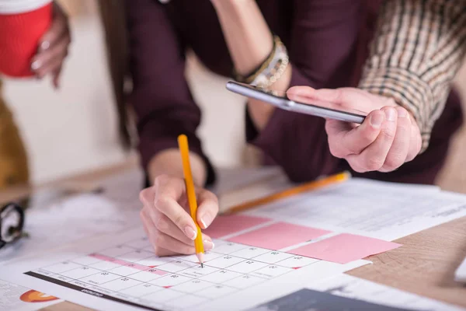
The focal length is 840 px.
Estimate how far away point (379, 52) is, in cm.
92.7
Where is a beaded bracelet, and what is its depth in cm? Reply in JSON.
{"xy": [268, 67], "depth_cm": 92.6}
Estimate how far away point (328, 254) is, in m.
0.741
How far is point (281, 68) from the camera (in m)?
0.924
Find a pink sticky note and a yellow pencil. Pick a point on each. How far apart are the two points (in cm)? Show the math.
Pink sticky note: pixel (345, 248), depth ≈ 75.1 cm
Yellow pencil: pixel (190, 193), depth ≈ 79.8 cm
Gap across the image ≈ 14.9 cm
Depth gap = 79.8 - 75.1 = 4.7 cm
Straight-line distance = √(gap across the image² + depth gap²) = √(14.9² + 4.7²) = 15.6 cm
